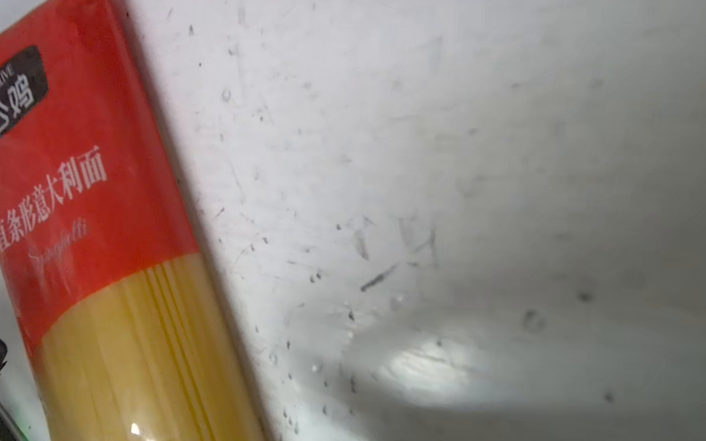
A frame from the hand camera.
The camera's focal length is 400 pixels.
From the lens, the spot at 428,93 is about 8.5 cm away.
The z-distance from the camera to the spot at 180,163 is 13.3 cm.
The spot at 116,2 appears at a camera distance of 14.1 cm.
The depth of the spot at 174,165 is 13.5 cm.
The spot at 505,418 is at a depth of 8.5 cm.
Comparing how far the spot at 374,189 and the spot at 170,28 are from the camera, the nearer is the spot at 374,189.
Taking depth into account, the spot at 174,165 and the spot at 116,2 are 6.5 cm apart.
